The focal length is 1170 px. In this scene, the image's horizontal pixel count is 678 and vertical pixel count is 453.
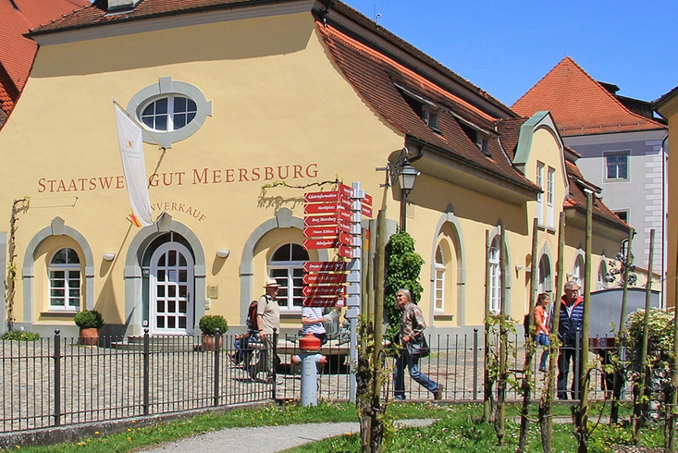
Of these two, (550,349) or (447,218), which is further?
(447,218)

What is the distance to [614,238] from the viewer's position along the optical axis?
4790 cm

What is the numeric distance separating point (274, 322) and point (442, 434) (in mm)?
7799

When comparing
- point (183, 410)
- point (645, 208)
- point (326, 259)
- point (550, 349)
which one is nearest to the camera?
point (550, 349)

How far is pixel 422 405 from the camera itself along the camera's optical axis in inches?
585

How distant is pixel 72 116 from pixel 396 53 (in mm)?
8552

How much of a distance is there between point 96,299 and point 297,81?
22.6 feet

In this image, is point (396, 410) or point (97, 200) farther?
point (97, 200)

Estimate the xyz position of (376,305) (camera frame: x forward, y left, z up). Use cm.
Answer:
(860, -26, -56)

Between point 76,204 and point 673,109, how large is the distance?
1542 centimetres

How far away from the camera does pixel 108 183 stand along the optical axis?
1033 inches

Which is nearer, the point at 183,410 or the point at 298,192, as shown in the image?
the point at 183,410

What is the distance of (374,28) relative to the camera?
91.9ft

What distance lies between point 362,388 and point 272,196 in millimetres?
16324

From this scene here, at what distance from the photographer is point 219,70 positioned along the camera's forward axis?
2518 cm

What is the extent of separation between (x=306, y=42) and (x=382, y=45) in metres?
5.03

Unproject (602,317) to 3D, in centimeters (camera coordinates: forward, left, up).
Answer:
(1906, -409, -140)

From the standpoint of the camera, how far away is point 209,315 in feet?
82.5

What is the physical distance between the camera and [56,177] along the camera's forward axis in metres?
26.7

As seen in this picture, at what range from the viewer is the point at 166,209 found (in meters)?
25.8

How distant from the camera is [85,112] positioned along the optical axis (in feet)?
86.8

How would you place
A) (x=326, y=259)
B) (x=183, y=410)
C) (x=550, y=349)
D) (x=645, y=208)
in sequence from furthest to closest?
(x=645, y=208), (x=326, y=259), (x=183, y=410), (x=550, y=349)

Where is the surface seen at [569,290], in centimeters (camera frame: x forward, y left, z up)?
(1496, -282, -77)
